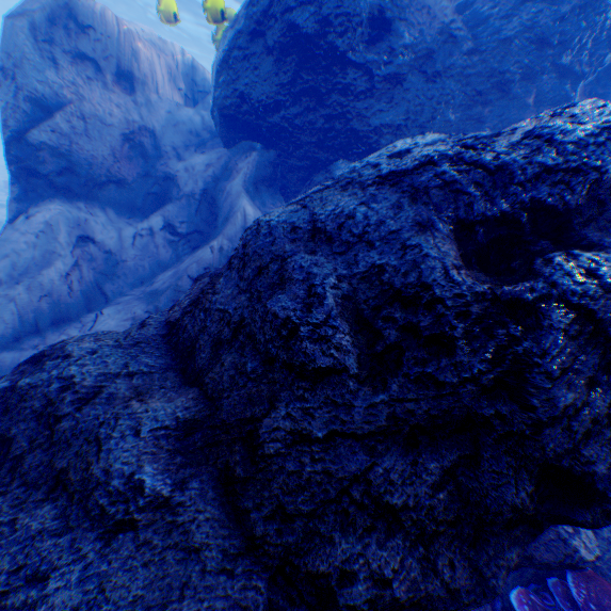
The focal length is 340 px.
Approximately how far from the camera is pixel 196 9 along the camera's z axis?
22.3 meters

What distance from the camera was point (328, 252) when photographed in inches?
80.4

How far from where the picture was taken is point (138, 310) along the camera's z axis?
5.88 m

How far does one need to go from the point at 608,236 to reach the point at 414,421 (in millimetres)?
1535

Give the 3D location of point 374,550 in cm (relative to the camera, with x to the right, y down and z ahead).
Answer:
(31, 109, 149)

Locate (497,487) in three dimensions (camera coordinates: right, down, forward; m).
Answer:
(0.87, 0.83, 1.53)

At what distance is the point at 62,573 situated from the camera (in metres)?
1.54

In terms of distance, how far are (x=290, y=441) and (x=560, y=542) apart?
2.43 metres

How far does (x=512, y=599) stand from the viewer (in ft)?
8.86

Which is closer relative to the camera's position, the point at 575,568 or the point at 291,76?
the point at 575,568

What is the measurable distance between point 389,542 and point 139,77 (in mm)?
9343

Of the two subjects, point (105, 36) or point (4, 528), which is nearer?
point (4, 528)

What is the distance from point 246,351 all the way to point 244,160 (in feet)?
19.8

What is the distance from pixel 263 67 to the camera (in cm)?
594

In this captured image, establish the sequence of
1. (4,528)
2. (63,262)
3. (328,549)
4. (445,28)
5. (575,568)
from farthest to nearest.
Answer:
(63,262)
(445,28)
(575,568)
(4,528)
(328,549)

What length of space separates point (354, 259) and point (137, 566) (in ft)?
6.19

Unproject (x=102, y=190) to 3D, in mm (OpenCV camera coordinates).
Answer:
(-4236, -2395, 7175)

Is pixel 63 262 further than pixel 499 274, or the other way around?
pixel 63 262

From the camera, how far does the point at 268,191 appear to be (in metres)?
7.27

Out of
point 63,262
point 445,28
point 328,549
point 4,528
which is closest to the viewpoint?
point 328,549

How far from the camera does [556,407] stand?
4.79 ft

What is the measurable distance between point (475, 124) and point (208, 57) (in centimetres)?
3461

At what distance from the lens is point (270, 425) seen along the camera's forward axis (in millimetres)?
1691
